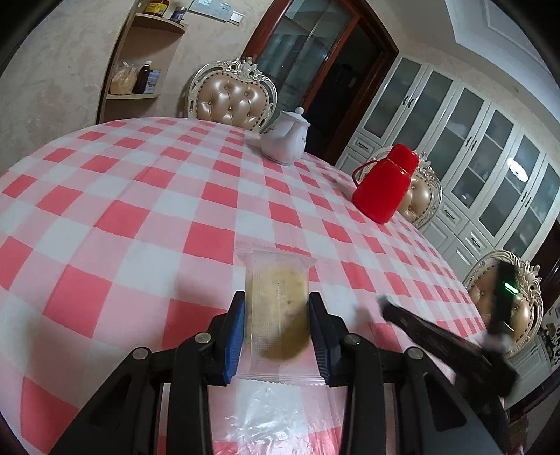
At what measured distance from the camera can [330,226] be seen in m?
0.384

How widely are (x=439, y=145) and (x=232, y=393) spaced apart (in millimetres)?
2114

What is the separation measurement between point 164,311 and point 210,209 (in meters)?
0.156

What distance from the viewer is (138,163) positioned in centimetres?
27.5

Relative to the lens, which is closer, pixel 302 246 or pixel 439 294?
pixel 302 246

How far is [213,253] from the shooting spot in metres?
0.214

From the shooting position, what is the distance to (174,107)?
0.889m

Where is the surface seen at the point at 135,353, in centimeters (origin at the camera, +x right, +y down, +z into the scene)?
(-5.3, 4.2, 6.1)

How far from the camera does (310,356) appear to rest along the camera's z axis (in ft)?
0.333

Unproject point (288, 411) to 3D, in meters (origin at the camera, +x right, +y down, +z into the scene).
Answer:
(0.009, 0.124, 0.121)

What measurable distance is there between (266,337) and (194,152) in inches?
15.60

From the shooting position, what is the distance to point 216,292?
0.181 meters

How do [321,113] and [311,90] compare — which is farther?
[321,113]

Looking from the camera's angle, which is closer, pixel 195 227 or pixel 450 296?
pixel 195 227

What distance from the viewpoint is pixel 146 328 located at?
12.6 cm

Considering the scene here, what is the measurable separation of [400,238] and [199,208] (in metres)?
0.541

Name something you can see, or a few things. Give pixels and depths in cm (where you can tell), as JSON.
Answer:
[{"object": "clear-wrapped yellow pastry", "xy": [278, 308]}, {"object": "red thermos jug", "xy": [385, 186], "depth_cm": 49.6}, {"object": "red-and-white checked tablecloth", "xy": [140, 217], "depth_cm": 20.2}, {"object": "corner shelf", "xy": [140, 70]}, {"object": "white teapot", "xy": [285, 140], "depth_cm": 48.5}]

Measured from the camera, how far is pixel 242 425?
0.337ft
